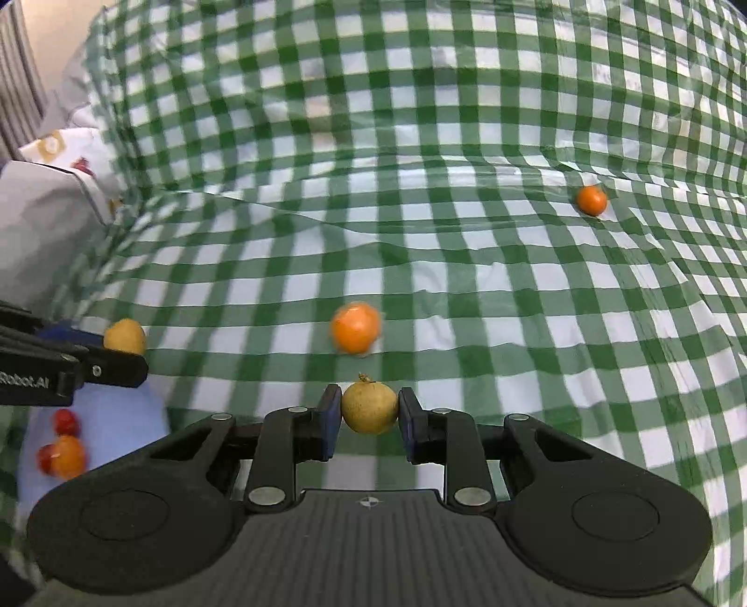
Input: The smaller orange fruit at (592, 200) sits toward which compass direction, west or east, if this photo was taken with the camera level and looking south?
(A) west (B) east
Output: (A)
Input: A box must be placed so both the smaller orange fruit at (592, 200) and the blurred orange tangerine at (355, 328) are to its right in the image. Which one should it sit just beside, the blurred orange tangerine at (355, 328) or the smaller orange fruit at (592, 200)?
(A) the blurred orange tangerine (B) the smaller orange fruit
Output: (A)
Input: If you rotated this photo by 180 degrees, would the smaller orange fruit at (592, 200) be the higher of the two, compared with the blurred orange tangerine at (355, 328)?
(A) no (B) yes
Output: (A)
